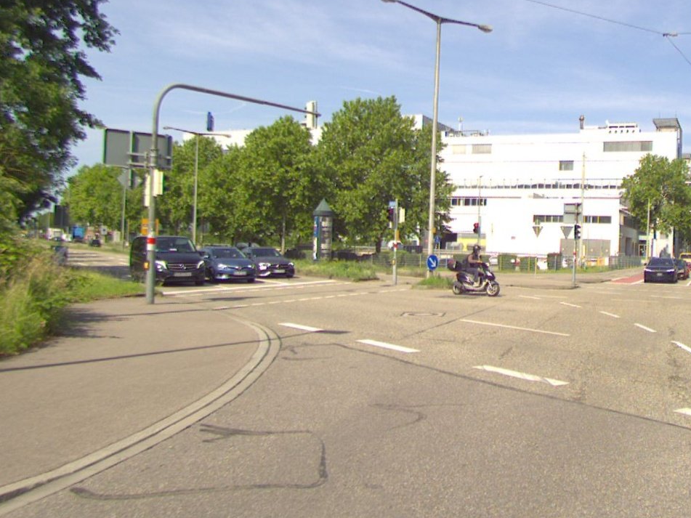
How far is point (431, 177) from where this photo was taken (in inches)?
2646

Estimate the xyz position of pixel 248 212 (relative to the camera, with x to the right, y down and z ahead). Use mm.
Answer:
(-9857, -4724, 78204)

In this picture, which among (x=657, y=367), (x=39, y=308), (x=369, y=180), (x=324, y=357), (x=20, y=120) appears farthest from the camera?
(x=369, y=180)

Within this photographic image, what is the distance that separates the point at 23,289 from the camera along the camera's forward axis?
10625 millimetres

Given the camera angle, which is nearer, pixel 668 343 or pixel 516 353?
pixel 516 353

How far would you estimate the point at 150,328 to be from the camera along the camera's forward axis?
41.7 feet

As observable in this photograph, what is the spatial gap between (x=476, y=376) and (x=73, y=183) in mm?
26424

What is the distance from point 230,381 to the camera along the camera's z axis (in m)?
8.22

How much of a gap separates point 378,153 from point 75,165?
40825 millimetres

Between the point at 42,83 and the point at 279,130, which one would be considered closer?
the point at 42,83

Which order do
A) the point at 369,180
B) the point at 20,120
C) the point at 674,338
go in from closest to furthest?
the point at 674,338 → the point at 20,120 → the point at 369,180

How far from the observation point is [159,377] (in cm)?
831

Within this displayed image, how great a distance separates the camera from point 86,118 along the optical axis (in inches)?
1246

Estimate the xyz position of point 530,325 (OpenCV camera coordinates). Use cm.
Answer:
(369, 126, 1395)

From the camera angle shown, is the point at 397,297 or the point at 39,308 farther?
the point at 397,297

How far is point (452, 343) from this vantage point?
1131 centimetres

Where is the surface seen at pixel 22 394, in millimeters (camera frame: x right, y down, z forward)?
(-2898, 1197, 7121)

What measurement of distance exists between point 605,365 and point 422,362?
2411mm

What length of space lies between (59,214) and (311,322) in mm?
23431

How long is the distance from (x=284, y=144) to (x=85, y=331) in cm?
5435

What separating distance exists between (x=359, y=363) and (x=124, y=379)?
2.80 meters

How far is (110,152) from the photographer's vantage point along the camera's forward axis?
18441 millimetres

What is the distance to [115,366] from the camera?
8842 mm
